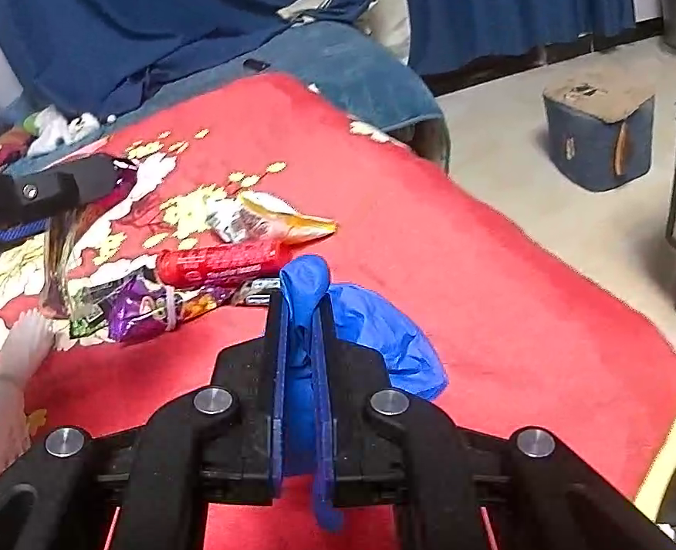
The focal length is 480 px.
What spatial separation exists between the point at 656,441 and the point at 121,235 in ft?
1.479

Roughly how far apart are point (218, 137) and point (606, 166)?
1.028m

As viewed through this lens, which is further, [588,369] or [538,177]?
[538,177]

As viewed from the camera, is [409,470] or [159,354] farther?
[159,354]

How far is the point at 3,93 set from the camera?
1496 mm

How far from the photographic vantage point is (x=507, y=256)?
276 mm

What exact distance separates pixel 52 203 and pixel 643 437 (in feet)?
0.898

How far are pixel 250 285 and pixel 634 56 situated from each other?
7.179 ft

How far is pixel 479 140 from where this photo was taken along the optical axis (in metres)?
1.524

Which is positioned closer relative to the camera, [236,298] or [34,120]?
[236,298]

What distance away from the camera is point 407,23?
5.433ft

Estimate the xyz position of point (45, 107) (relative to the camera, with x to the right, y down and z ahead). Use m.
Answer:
(-1.071, -0.576, 1.415)

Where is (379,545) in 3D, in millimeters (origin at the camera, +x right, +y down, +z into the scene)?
(19, 113, 173)

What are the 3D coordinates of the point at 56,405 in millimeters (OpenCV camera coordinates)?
(-181, 94, 267)

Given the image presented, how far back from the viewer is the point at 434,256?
0.962 ft

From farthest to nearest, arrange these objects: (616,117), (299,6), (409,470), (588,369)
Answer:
(299,6)
(616,117)
(588,369)
(409,470)

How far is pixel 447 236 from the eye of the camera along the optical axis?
0.302 meters

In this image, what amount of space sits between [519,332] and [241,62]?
4.251ft

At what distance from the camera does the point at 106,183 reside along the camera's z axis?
6.94 inches

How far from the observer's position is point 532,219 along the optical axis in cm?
116.2

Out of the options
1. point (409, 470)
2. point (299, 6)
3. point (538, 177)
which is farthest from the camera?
point (299, 6)

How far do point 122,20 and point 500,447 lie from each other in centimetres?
172.7

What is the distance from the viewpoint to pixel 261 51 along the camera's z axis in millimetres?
1298
